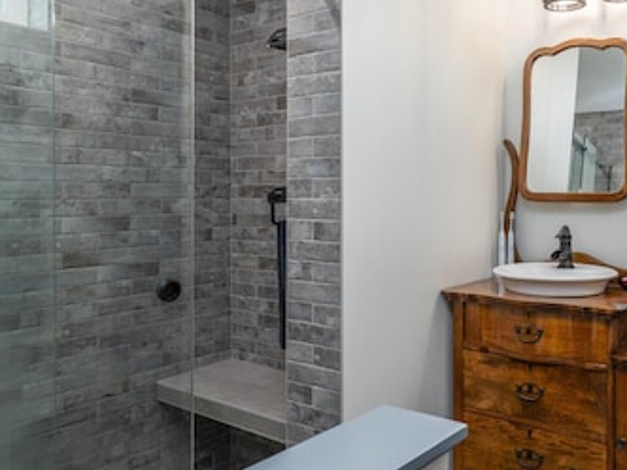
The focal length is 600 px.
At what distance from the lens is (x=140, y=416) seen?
2.55 m

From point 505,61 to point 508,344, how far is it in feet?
4.70

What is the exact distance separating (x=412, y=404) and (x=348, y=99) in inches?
47.6

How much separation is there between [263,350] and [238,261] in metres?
0.47

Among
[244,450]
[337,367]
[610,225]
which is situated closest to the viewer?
[337,367]

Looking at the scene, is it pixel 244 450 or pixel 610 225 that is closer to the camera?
pixel 610 225

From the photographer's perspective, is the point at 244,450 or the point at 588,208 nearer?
the point at 588,208

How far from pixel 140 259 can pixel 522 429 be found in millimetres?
1606

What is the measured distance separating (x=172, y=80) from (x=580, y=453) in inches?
82.4

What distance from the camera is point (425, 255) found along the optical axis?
2.38 metres

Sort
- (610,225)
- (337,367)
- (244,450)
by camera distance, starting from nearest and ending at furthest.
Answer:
(337,367)
(610,225)
(244,450)

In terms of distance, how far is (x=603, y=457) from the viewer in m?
1.98

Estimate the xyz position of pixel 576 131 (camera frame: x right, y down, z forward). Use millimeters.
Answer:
(1199, -472, 2534)

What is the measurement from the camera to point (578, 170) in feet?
8.30

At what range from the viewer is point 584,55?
2488 millimetres

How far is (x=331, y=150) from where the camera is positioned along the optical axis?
204cm

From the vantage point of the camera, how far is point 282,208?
2.98m

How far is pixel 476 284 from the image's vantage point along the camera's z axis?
8.60 feet

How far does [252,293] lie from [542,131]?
166 centimetres

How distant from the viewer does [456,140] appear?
252cm

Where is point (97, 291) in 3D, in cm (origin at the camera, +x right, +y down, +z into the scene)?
(-78, 20, 240)

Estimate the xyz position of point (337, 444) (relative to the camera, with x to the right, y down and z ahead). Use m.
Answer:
(0.04, 0.33, 0.98)
